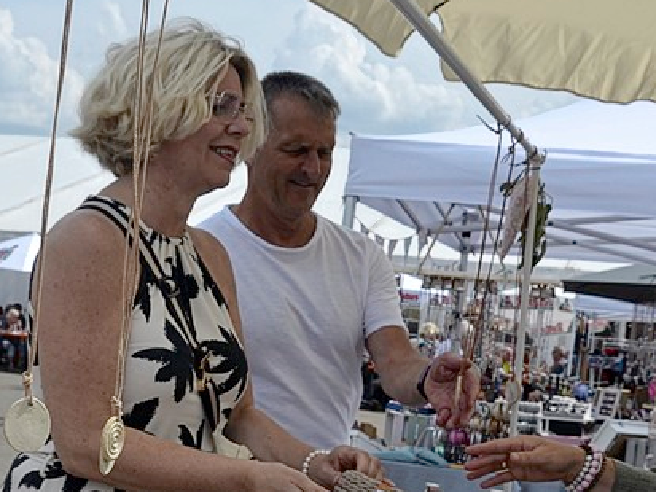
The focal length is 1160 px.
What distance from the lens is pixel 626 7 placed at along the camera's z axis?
327cm

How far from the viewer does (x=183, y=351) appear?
6.57 ft

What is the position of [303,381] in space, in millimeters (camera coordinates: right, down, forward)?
(-61, 338, 2869)

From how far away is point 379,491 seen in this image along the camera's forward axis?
6.12 feet

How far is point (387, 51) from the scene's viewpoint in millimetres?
2926

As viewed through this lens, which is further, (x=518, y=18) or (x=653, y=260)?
(x=653, y=260)

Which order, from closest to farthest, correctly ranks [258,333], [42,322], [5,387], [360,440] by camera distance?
[42,322] → [258,333] → [360,440] → [5,387]

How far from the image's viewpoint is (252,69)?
216 centimetres

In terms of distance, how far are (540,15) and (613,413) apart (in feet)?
22.8

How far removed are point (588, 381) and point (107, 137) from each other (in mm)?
15014

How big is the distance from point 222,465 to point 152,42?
73cm

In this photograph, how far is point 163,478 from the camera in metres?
1.81

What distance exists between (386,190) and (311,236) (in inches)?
104

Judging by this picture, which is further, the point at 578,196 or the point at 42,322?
the point at 578,196

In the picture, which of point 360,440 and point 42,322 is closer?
point 42,322

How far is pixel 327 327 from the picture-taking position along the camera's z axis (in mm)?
2908

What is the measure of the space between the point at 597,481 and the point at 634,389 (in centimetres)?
1074

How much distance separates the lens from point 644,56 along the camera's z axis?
11.1ft

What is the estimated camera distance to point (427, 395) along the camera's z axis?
9.38ft

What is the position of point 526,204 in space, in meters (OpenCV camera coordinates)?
(0.57, -0.12, 3.33)

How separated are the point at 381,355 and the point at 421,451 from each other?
51.8 inches

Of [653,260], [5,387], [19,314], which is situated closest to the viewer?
[653,260]

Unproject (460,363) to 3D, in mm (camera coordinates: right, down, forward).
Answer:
(320, 283, 2758)
